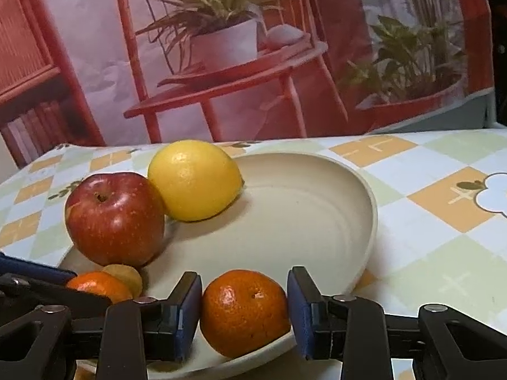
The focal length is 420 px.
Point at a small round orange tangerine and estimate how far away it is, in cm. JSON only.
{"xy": [245, 311], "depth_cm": 13.4}
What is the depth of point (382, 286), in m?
0.195
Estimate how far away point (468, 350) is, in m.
0.077
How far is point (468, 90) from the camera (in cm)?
102.6
